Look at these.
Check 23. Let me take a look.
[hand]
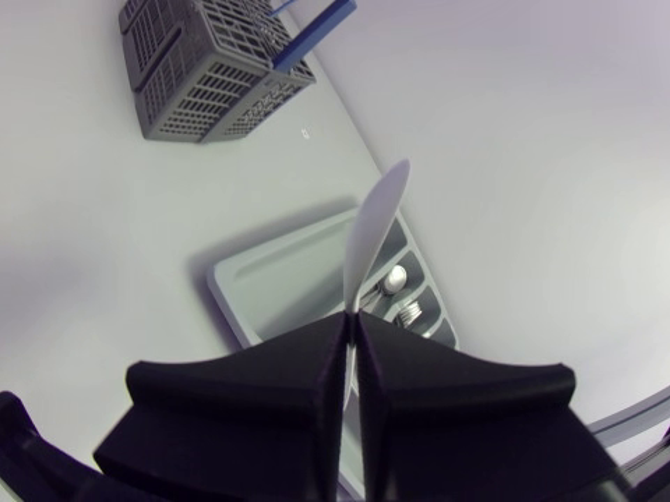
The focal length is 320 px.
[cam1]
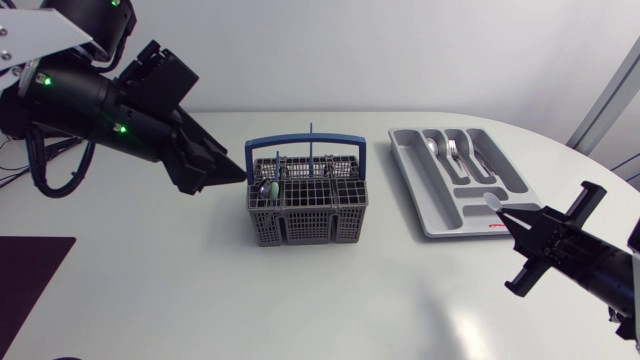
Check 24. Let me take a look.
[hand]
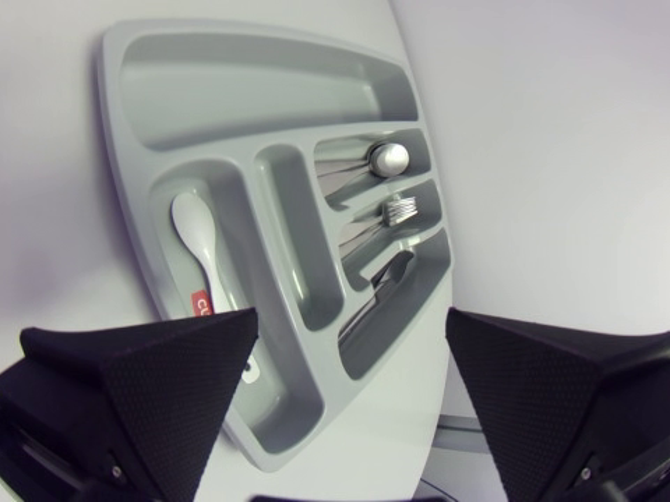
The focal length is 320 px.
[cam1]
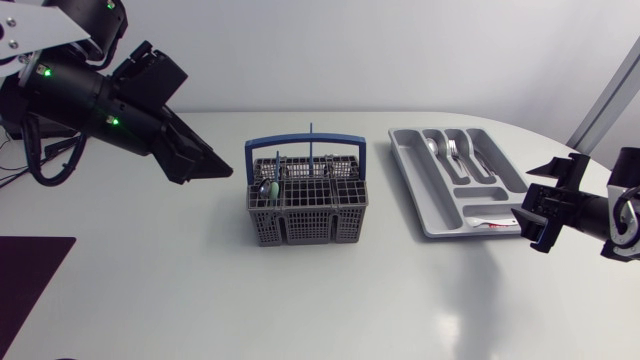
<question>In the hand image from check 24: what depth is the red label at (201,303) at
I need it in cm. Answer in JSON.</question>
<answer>{"result_cm": 18.0}</answer>
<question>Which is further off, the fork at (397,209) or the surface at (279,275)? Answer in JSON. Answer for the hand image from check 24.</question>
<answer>{"result": "fork at (397,209)"}</answer>
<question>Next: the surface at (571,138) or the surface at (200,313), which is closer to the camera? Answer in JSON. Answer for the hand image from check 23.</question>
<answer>{"result": "surface at (200,313)"}</answer>
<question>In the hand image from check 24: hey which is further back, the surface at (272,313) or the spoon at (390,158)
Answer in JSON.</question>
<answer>{"result": "spoon at (390,158)"}</answer>
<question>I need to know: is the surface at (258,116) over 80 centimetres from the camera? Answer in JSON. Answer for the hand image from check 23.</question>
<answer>{"result": false}</answer>
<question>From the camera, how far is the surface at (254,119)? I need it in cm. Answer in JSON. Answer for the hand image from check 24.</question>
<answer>{"result_cm": 22.6}</answer>
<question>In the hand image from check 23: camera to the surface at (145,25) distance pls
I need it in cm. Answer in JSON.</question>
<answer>{"result_cm": 21.4}</answer>
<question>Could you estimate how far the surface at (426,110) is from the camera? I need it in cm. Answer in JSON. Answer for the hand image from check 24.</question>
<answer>{"result_cm": 57.3}</answer>
